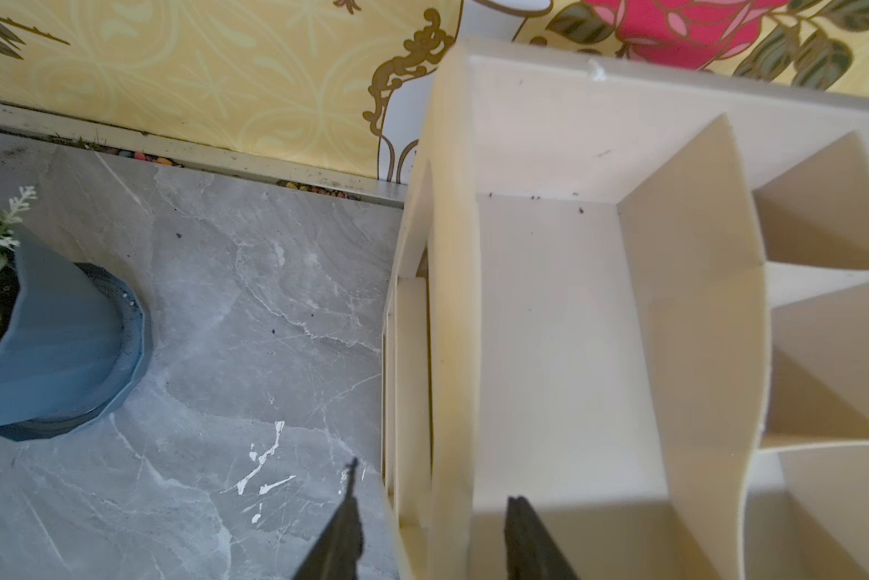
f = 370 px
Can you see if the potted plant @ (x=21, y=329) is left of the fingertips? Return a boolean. True
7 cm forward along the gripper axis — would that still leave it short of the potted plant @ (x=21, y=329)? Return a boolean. True
